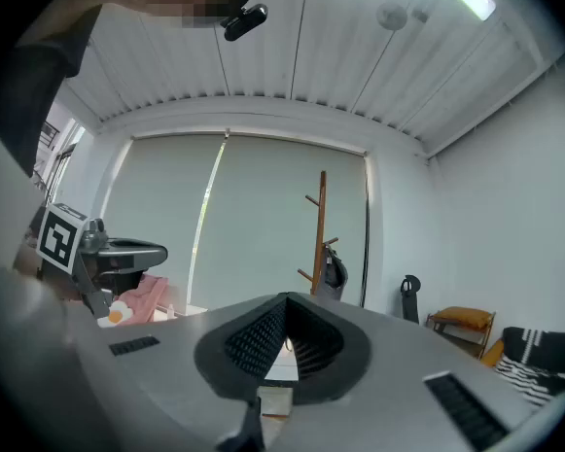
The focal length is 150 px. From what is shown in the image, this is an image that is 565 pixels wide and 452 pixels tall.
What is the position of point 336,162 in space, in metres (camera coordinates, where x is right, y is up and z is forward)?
(0.709, 0.827, 1.759)

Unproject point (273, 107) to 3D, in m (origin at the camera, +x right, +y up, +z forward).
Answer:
(-0.119, 1.498, 1.553)

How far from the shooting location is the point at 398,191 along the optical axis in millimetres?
1507

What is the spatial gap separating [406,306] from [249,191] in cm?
197.9

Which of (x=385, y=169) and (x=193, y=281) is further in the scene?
(x=385, y=169)

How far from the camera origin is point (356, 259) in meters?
1.52

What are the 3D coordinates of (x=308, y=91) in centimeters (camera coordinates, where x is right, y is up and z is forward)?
(31.1, 163.5, 139.5)

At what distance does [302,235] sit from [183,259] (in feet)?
4.34

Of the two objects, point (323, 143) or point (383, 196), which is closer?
point (383, 196)

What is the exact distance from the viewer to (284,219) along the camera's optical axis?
5.132 feet

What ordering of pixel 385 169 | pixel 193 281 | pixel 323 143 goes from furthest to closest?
pixel 323 143 > pixel 385 169 > pixel 193 281

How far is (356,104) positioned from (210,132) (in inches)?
77.61

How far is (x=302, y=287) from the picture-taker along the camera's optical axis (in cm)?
143.7

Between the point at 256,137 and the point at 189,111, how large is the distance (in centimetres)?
106.3

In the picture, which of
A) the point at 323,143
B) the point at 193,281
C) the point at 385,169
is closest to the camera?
the point at 193,281

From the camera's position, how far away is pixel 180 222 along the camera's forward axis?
1.49 metres

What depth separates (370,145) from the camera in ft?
5.48

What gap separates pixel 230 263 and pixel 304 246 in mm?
784

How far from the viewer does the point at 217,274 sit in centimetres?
140.6

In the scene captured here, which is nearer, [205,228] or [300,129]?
[205,228]

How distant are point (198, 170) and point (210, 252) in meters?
1.01

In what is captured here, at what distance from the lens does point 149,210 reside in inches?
58.62

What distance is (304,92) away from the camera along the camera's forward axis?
141.5 cm
